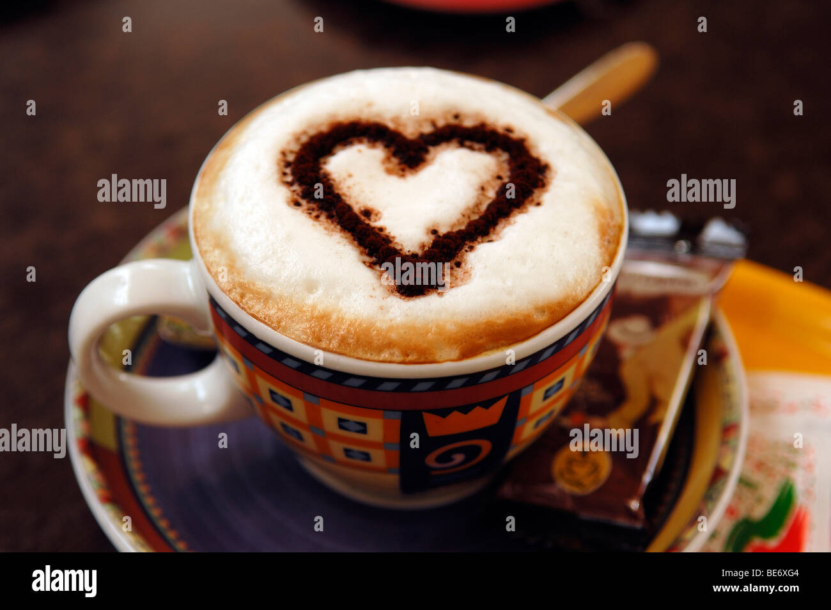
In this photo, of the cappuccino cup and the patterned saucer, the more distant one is the patterned saucer.
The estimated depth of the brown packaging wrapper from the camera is 248 mm.
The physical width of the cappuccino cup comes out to 89 mm.
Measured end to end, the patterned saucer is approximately 154 mm.
